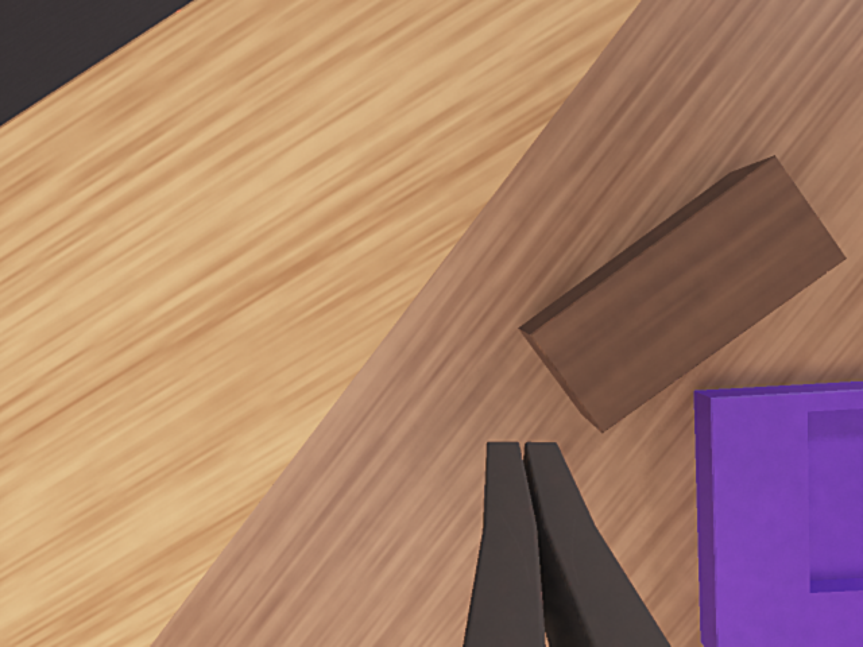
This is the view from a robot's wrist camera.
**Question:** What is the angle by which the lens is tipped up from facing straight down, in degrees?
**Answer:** 4 degrees

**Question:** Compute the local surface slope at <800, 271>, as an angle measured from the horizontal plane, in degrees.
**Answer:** 0 degrees

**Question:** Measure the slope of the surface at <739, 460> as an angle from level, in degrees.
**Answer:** 0 degrees

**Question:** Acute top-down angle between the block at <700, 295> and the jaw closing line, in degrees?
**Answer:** 37 degrees

